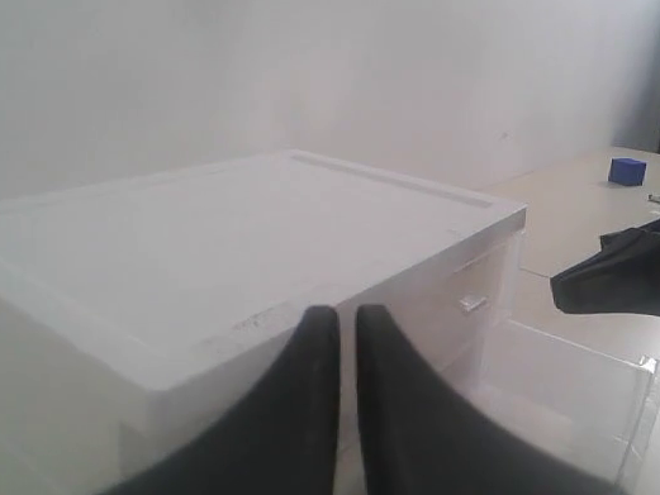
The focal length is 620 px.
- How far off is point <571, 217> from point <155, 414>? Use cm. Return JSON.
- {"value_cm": 108.7}
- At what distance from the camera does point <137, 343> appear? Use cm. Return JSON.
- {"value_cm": 26.8}
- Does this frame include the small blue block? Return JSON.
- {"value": true}
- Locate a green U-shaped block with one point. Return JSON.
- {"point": null}
